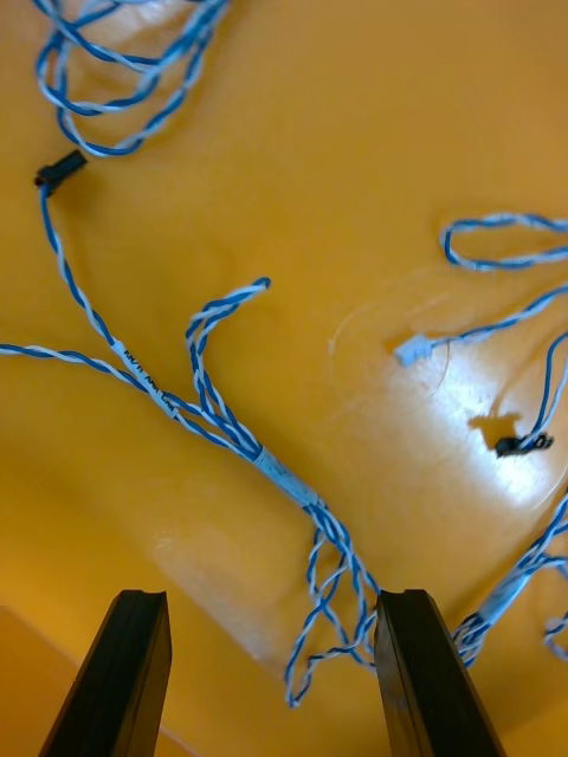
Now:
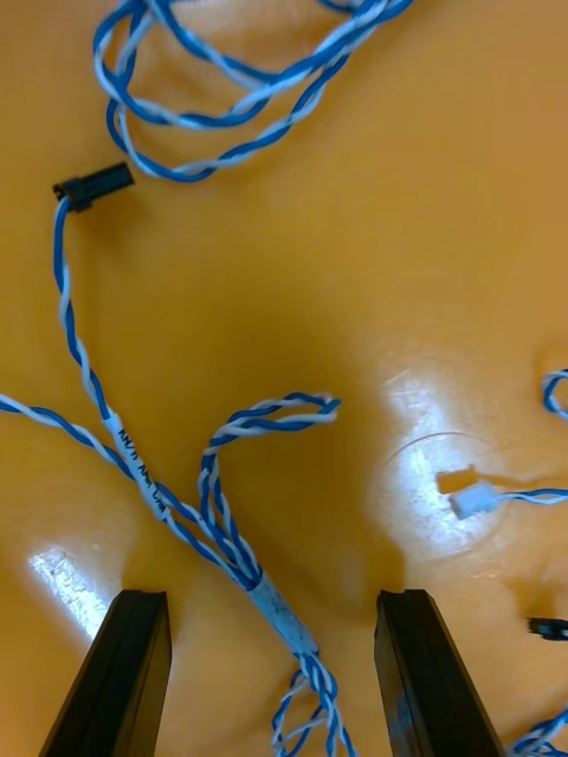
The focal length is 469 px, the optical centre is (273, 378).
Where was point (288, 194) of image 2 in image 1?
[200, 143]
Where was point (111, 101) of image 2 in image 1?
[58, 108]
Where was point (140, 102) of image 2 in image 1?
[77, 103]
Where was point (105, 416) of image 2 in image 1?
[111, 343]
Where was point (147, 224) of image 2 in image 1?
[106, 191]
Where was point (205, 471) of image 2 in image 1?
[197, 372]
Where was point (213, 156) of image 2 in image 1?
[139, 129]
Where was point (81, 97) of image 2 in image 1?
[38, 112]
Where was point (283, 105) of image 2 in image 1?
[176, 77]
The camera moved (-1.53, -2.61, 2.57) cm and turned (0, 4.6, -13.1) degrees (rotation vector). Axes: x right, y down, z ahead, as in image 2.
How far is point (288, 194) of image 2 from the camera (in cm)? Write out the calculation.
In image 1: (200, 143)
Lens distortion: small
Corrected for the turn = (200, 143) rotated by (0, -4.6, 13.1) degrees = (217, 126)
Shift in x = 217 - 288 = -71 px
Pixels from centre = 217 - 273 = -56 px
Depth = (focal length * move right - pixels from centre * move ahead) / shift = (469 * (-1.53) - (-56) * 2.57) / (-71) = (-717.57 - (-143.92)) / (-71) = -573.65 / (-71) = 8.1 cm
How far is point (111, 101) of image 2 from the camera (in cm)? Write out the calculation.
In image 1: (58, 108)
Lens distortion: small
Corrected for the turn = (58, 108) rotated by (0, -4.6, 13.1) degrees = (82, 51)
Shift in y = 51 - 101 = -50 px
Pixels from centre = 51 - 378 = -327 px
Depth = (focal length * move down - pixels from centre * move ahead) / shift = (469 * (-2.61) - (-327) * 2.57) / (-50) = (-1224.09 - (-840.39)) / (-50) = -383.7 / (-50) = 7.7 cm
